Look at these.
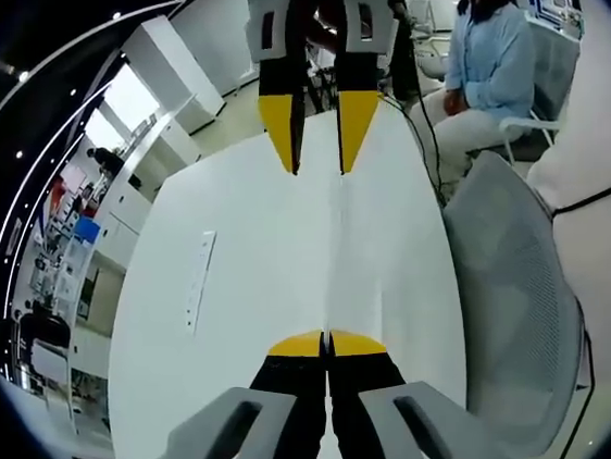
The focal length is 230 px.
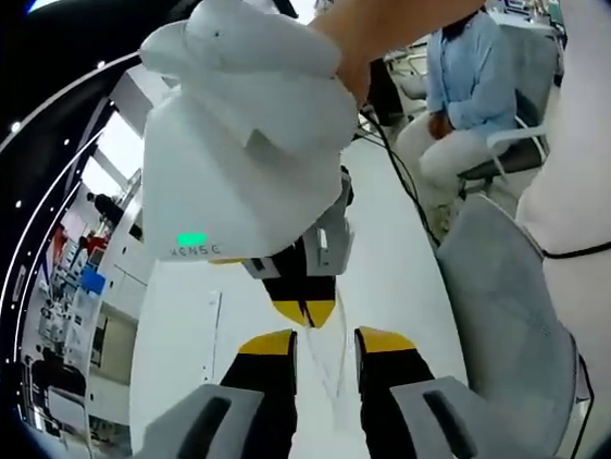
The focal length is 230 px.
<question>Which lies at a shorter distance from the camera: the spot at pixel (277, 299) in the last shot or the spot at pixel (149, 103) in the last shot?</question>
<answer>The spot at pixel (277, 299) in the last shot</answer>
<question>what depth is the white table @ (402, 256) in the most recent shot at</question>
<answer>Approx. 43.7 centimeters</answer>
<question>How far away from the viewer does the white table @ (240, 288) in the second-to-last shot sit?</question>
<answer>Approx. 49.6 centimeters</answer>
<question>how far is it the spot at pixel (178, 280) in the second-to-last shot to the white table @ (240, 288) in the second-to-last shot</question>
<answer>Approx. 26.3 centimeters</answer>
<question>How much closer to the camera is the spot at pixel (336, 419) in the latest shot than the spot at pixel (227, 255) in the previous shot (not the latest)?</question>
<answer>26.2 centimeters</answer>
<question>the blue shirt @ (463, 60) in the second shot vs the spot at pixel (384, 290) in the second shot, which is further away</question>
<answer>The blue shirt @ (463, 60) in the second shot</answer>
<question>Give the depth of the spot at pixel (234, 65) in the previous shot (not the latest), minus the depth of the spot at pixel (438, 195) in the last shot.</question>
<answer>270.6 centimeters</answer>
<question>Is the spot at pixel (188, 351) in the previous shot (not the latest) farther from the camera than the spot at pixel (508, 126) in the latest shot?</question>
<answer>No</answer>
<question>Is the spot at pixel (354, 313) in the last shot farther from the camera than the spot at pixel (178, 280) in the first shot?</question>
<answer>No</answer>
